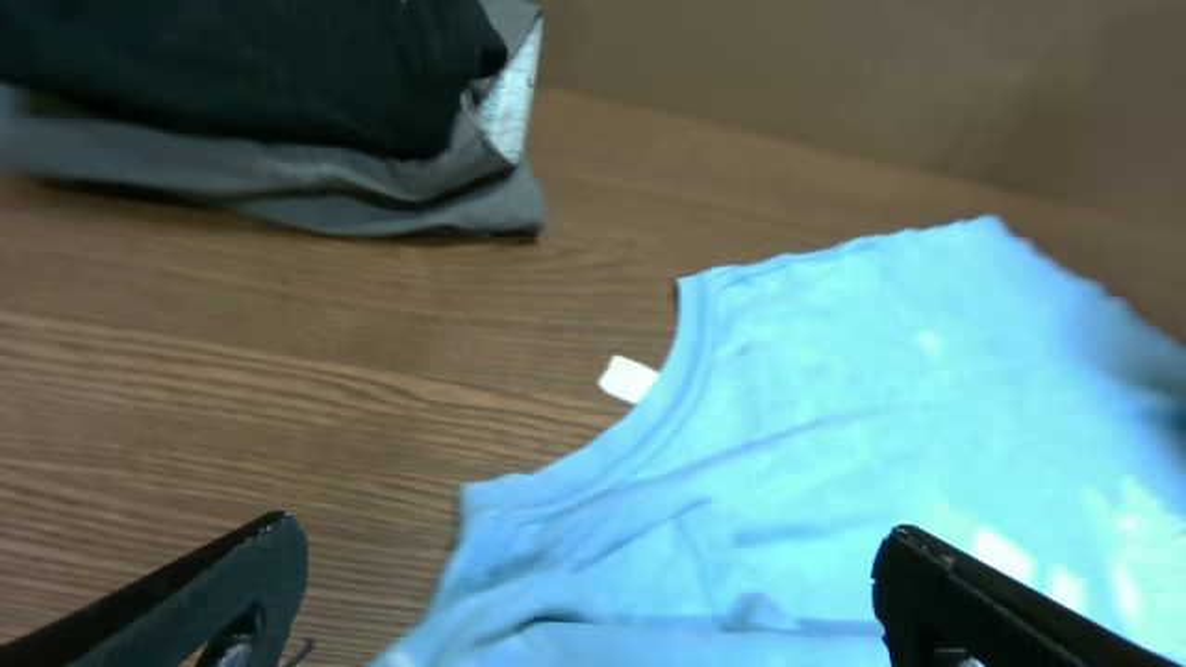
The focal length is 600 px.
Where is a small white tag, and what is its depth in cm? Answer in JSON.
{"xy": [627, 378], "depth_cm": 29.4}
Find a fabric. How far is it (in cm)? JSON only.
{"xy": [912, 380], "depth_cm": 34.0}
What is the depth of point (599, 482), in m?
0.25
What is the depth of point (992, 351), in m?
0.38
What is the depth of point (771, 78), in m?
0.53
